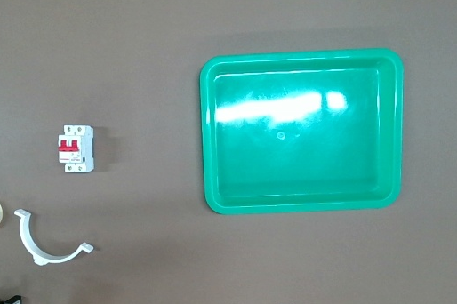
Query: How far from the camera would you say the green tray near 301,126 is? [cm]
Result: Along the camera's viewing axis, the green tray near 301,126 is 59.5 cm out.
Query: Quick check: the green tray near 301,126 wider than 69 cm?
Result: Nope
